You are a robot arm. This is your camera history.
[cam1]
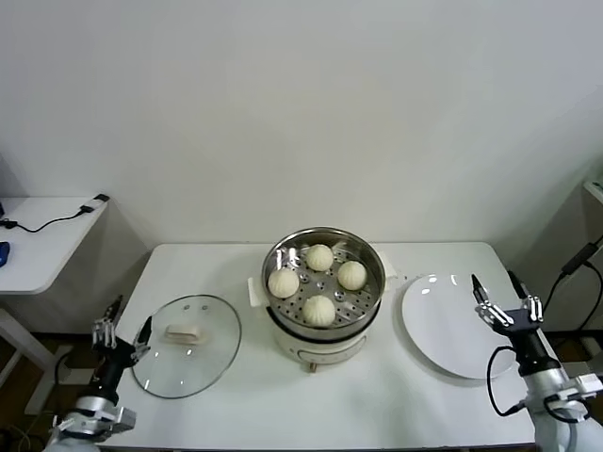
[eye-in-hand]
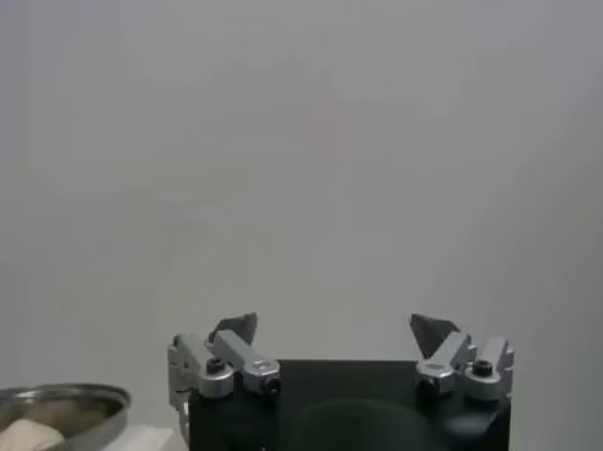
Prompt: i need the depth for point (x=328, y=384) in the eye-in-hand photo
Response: 151 mm

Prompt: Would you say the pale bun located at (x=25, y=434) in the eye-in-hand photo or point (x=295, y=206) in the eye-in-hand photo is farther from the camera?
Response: Point (x=295, y=206) in the eye-in-hand photo

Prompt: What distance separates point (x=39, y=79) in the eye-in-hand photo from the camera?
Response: 705 mm

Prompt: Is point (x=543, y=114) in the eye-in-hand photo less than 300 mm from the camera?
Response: No

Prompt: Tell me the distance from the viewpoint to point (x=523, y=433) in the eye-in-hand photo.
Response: 503 mm

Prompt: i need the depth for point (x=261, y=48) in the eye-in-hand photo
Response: 632 mm

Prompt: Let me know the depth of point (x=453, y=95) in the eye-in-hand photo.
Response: 562 mm

